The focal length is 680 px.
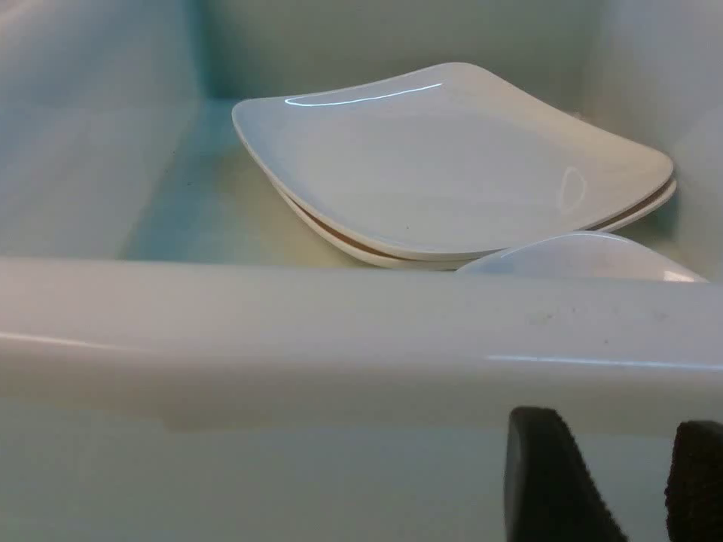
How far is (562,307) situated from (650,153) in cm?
34.2

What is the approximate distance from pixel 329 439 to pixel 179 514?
65 mm

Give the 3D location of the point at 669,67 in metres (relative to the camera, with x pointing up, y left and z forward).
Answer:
(0.131, -0.198, 0.439)

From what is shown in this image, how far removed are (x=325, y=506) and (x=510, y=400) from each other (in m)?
0.068

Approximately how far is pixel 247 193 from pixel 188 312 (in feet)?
1.104

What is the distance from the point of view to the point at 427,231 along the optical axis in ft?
1.295

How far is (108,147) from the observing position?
385mm

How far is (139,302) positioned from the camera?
13.6cm

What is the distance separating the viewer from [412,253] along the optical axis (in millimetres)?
342

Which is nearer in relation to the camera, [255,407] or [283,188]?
[255,407]

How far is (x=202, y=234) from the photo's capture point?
420mm

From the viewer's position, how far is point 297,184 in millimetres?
413

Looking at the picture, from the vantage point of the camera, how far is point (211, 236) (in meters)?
0.417

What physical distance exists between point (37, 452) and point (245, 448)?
5.3 cm

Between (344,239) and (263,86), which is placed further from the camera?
(263,86)

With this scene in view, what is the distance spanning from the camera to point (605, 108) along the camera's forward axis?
1.773 ft

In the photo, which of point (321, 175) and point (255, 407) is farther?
point (321, 175)

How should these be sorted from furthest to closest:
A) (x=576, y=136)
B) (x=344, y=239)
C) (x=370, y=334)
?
(x=576, y=136) → (x=344, y=239) → (x=370, y=334)

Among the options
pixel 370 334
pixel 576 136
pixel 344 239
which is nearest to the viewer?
pixel 370 334

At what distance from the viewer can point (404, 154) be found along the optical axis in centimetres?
46.6

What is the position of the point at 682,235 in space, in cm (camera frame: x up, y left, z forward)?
(2.2, -19.4, 41.0)

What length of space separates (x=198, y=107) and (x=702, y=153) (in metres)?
0.375

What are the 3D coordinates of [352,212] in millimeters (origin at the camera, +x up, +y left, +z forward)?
(34, 5, 401)
